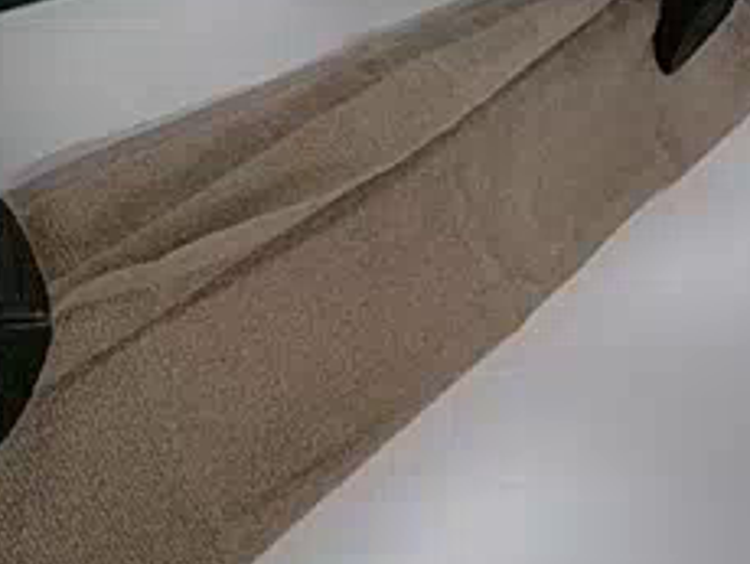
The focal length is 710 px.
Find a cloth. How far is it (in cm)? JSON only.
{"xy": [304, 246], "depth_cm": 28.4}
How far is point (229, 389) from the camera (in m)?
0.256
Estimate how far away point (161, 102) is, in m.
0.266
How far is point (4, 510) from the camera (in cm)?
20.9
